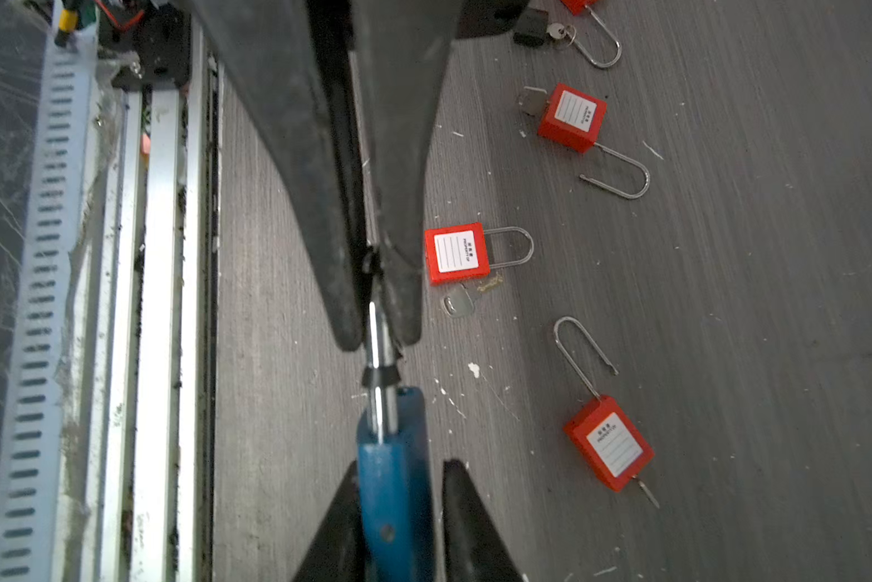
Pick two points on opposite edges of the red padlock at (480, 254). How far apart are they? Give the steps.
Actual size ~ 3.9 cm
Edge pixels: (476, 223), (484, 276)
Apparent size = sqrt((484 - 476)**2 + (276 - 223)**2) = 54 px
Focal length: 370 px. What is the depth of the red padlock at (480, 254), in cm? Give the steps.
Distance from the camera = focal length * actual size / apparent size = 370 * 3.9 / 54 = 26.7 cm
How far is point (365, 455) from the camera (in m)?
0.072
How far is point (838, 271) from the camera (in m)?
0.319
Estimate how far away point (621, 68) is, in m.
0.350
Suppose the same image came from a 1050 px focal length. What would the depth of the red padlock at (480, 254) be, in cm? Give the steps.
Distance from the camera = focal length * actual size / apparent size = 1050 * 3.9 / 54 = 75.8 cm
